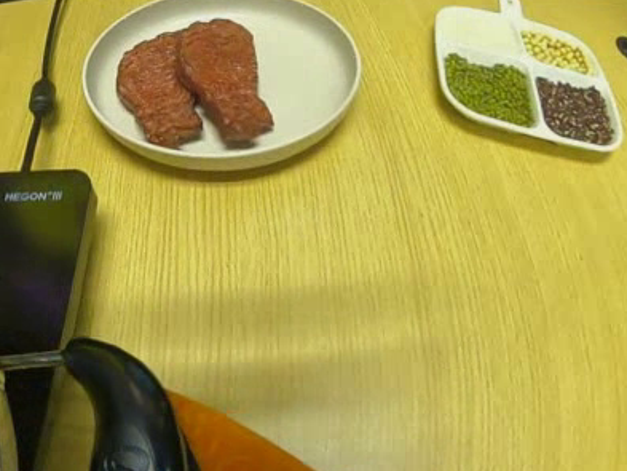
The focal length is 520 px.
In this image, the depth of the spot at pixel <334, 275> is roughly 295 millimeters.
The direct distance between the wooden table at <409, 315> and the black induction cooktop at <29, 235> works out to 212 millimeters.
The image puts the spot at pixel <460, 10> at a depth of 434 millimeters.
